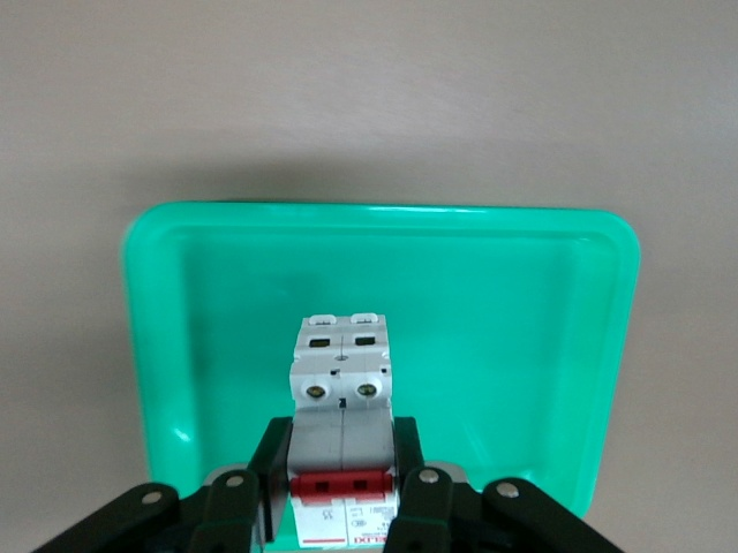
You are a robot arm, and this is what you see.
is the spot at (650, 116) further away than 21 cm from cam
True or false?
True.

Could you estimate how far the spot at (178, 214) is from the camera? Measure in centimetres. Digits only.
26.3

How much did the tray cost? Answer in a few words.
Can't tell from the photo.

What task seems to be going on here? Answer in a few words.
Picking or placing a circuit breaker.

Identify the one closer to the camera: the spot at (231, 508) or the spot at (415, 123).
spot at (231, 508)

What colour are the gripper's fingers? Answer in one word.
Black

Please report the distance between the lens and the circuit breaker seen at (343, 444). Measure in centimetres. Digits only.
14.5

